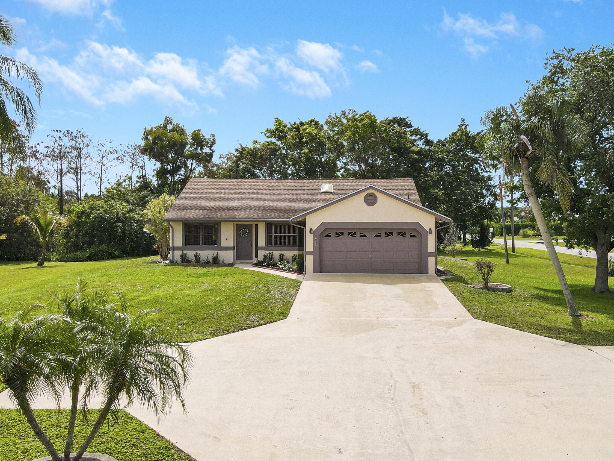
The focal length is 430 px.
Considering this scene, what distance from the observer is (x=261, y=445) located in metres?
5.36

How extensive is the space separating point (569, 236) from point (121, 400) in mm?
16679

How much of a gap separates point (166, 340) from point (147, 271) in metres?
16.4

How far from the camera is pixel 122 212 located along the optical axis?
30719 millimetres

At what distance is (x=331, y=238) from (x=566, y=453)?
1486 cm

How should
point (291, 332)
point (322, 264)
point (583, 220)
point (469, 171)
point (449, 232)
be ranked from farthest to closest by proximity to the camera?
point (469, 171) → point (449, 232) → point (322, 264) → point (583, 220) → point (291, 332)

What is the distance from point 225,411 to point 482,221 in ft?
120

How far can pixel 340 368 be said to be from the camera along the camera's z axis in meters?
8.05

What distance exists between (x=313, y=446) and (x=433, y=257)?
14.7 metres

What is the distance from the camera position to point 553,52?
17080mm

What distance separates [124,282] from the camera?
669 inches

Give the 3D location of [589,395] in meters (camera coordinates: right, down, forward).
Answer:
(4.52, 2.63, 6.62)

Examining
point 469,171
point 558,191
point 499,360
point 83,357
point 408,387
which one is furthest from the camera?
point 469,171

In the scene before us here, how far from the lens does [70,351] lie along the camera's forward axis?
426 centimetres

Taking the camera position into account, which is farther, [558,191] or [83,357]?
[558,191]

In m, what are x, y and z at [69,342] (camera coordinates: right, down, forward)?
(-2.31, 1.09, 4.26)

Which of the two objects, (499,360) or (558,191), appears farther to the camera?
(558,191)

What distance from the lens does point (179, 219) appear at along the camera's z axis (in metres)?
22.3

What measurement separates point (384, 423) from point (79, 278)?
4349 millimetres

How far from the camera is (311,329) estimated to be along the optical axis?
10983mm

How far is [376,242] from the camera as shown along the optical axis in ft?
63.6

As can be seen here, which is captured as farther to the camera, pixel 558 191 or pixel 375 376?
pixel 558 191

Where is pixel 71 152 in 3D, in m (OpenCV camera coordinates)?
(-23.68, -7.86, 44.28)
